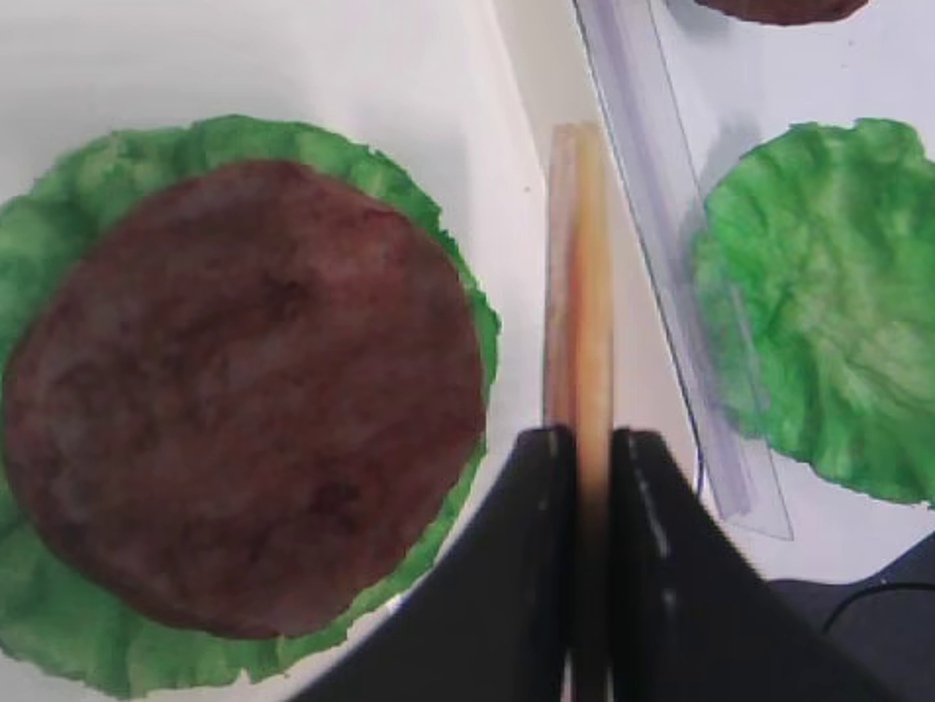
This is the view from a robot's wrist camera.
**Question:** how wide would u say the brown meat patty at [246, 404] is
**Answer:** 3.4 inches

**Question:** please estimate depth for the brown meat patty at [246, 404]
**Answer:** 7.3 inches

